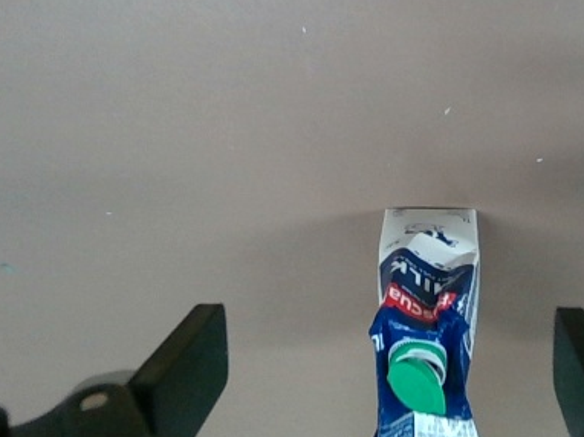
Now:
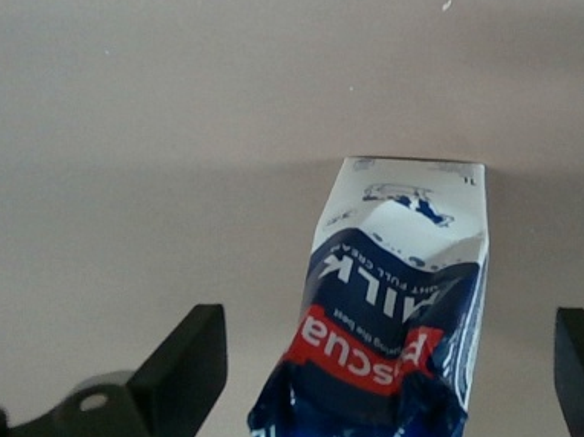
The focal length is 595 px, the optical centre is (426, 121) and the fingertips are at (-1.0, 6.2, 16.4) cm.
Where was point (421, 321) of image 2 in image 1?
[444, 290]
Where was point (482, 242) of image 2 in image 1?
[475, 254]
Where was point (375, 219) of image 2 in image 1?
[414, 243]
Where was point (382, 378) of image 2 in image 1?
[428, 316]
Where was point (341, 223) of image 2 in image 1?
[396, 246]
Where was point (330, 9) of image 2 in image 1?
[373, 116]
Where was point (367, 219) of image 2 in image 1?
[409, 243]
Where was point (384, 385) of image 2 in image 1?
[429, 319]
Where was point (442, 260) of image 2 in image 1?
[453, 264]
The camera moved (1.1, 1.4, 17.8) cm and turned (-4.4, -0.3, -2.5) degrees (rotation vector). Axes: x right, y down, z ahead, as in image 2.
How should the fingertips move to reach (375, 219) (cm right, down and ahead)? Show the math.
Same point in image 1: (414, 243)
Lens distortion: small
Corrected for the turn = (414, 243) rotated by (4.4, 0.3, 2.5) degrees = (413, 195)
Disparity in x = 413 - 375 = 38 px
Pixels from centre = 413 - 426 = -13 px
Depth = (focal length * move right - pixels from centre * move ahead) / disparity = (595 * 1.1 - (-13) * 17.8) / 38 = (654.5 - (-231.4)) / 38 = 885.9 / 38 = 23.3 cm
Right of the camera = (x - centre x) * depth / focal length = (375 - 426) * 23.3 / 595 = -2.0 cm
Down from the camera = (y - centre y) * depth / focal length = (219 - 121) * 23.3 / 595 = 3.8 cm
Offset = (right, down, depth) - fingertips = (-2.0, 3.8, 23.3) - (-1.0, 6.2, 16.4) = (-1.0, -2.4, 6.9) cm
Would closing now pinch that exact spot? no
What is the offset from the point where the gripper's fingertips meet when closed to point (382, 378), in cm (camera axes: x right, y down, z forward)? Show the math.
Same point in image 1: (428, 316)
Lens distortion: small
Corrected for the turn = (428, 316) rotated by (4.4, 0.3, 2.5) degrees = (424, 267)
Disparity in y = 267 - 378 = -111 px
Pixels from centre = 267 - 121 = 146 px
Depth = (focal length * move down - pixels from centre * move ahead) / disparity = (595 * 1.4 - 146 * 17.8) / (-111) = (833 - 2598.8) / (-111) = -1765.8 / (-111) = 15.9 cm
Right of the camera = (x - centre x) * depth / focal length = (382 - 426) * 15.9 / 595 = -1.2 cm
Down from the camera = (y - centre y) * depth / focal length = (378 - 121) * 15.9 / 595 = 6.9 cm
Offset = (right, down, depth) - fingertips = (-1.2, 6.9, 15.9) - (-1.0, 6.2, 16.4) = (-0.2, 0.7, -0.5) cm
Would closing now pinch that exact spot? yes
